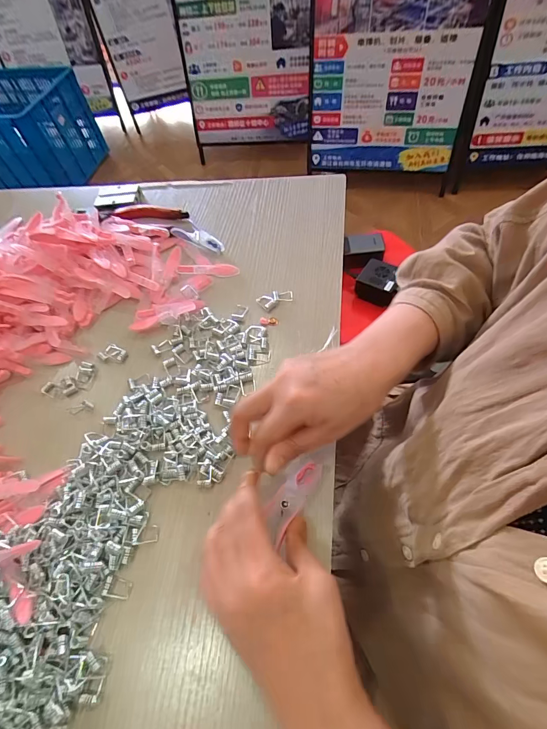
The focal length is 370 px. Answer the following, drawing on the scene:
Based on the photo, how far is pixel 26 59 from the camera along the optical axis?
6.756 feet

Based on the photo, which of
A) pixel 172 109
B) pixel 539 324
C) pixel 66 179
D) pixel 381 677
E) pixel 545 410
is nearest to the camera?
pixel 545 410

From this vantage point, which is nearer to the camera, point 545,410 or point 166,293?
point 545,410

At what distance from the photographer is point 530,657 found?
0.552 feet

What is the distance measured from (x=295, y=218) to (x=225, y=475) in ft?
1.185

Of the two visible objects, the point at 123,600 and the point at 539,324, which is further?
the point at 123,600

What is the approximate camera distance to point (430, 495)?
0.847 feet

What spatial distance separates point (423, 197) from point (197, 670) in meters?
1.799

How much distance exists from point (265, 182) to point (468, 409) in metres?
0.454

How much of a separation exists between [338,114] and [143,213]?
135.1 centimetres

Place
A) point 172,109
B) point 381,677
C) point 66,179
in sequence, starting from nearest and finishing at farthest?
point 381,677
point 66,179
point 172,109

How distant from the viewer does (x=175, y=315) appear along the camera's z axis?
1.378 ft

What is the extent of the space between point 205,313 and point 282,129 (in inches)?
65.91

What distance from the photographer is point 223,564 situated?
9.05 inches

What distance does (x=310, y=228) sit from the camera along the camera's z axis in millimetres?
500

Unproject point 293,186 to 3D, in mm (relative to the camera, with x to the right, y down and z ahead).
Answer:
(28, -260, 546)

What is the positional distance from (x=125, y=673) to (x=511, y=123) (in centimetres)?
198.3

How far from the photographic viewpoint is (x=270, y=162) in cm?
186.0

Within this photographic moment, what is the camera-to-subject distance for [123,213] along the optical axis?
535 millimetres

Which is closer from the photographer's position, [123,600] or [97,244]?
[123,600]

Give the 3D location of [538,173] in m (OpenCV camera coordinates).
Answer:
(1.110, -0.796, 1.559)

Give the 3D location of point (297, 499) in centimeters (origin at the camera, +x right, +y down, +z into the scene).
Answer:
(1.9, 10.8, 28.8)

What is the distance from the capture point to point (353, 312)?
0.793 m
